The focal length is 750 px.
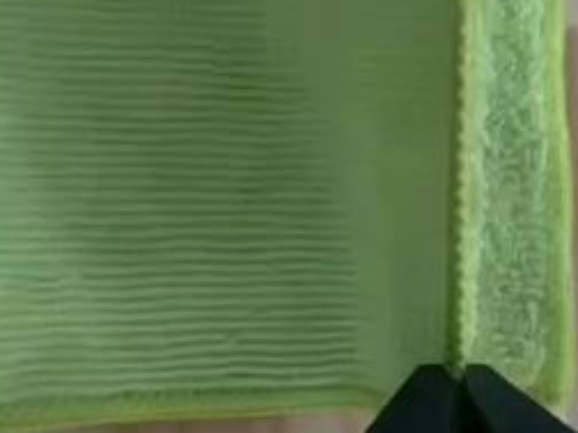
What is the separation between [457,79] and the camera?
136 mm

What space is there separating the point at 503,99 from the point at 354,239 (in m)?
0.038

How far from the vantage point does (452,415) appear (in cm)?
8.5

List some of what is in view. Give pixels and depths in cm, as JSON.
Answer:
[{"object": "towel", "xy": [81, 156], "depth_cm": 13.0}]

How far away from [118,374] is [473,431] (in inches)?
2.62

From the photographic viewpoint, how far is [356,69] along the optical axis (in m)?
0.136

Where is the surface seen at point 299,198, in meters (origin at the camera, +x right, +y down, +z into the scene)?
(0.002, -0.003, 0.133)

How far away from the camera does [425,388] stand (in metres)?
0.094

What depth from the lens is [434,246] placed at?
134 mm

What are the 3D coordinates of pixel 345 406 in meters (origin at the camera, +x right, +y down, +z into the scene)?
(0.010, 0.034, 0.130)

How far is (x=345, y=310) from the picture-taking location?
13.1 cm

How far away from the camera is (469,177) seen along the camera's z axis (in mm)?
134

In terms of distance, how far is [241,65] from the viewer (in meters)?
0.134

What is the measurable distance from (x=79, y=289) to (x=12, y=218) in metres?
0.016

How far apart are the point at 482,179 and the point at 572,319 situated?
0.032 metres
